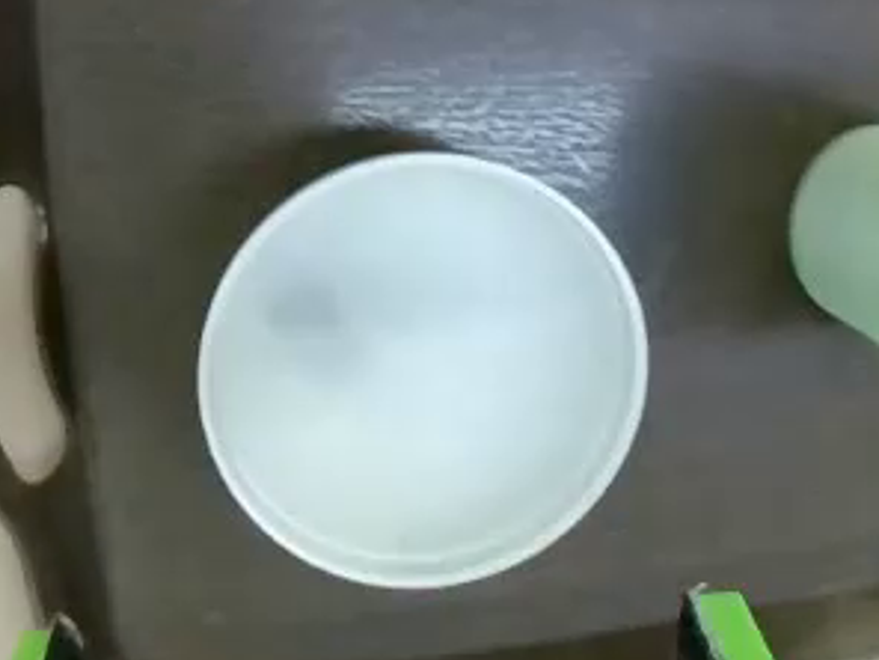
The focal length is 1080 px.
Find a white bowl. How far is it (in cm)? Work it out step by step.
Location: (423, 334)
Endpoints: (200, 371), (645, 371)
Span in pixels = 645 - 200 = 445 px
Physical span ≈ 11.6 cm
Distance from the camera = focal length * physical span / span in pixels = 1080 * 11.6 / 445 = 28.2 cm
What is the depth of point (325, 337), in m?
0.305
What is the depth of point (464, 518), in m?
0.298
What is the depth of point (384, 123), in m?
0.307
